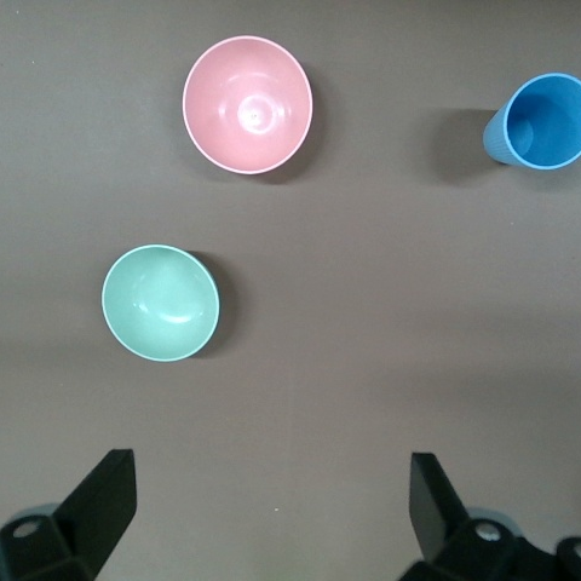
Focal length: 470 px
fingertip-to-green bowl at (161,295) lateral offset (cm): 16.6 left
forward gap from the fingertips along the tool axis to the green bowl (cm): 41.8
